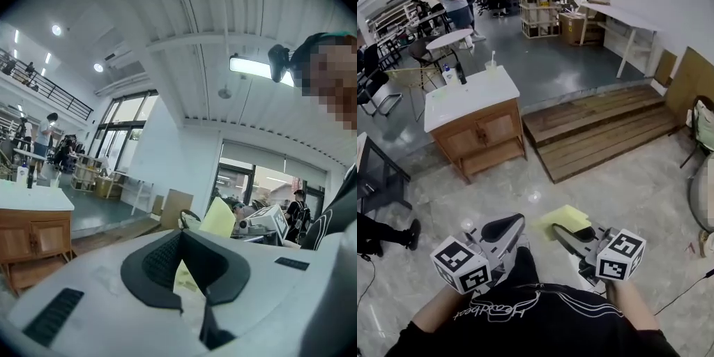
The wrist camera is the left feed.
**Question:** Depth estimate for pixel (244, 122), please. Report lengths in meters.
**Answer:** The depth is 2.000 m.

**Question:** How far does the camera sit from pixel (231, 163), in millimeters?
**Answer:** 2406 mm.

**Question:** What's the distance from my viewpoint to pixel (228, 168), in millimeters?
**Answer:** It's roughly 2403 mm from the lens.

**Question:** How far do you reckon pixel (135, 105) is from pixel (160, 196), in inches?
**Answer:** 158.4 in or so.

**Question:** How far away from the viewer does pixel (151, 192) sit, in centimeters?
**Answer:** Approximately 260.3 cm.

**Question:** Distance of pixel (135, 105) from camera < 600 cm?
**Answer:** yes

